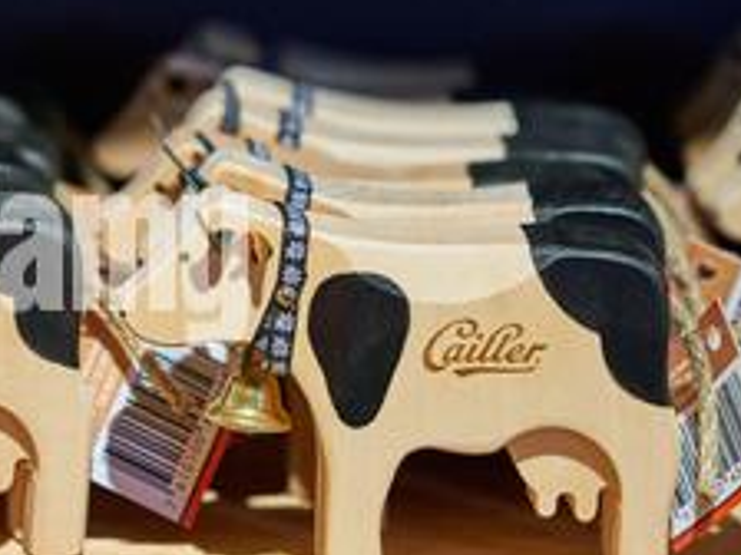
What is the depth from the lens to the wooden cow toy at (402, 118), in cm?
114.9
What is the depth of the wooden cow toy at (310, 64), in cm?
124.5
